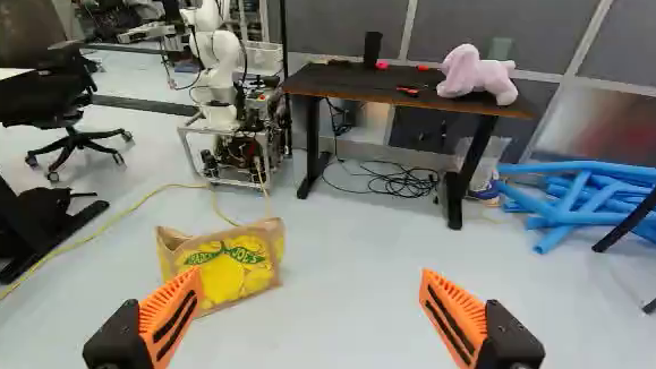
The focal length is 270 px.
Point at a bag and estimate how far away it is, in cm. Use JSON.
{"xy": [239, 258], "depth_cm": 105.5}
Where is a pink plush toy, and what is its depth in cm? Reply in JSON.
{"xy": [468, 75], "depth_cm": 105.4}
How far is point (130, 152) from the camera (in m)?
2.069
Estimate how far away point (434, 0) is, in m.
1.338
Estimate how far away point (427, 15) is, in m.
1.380
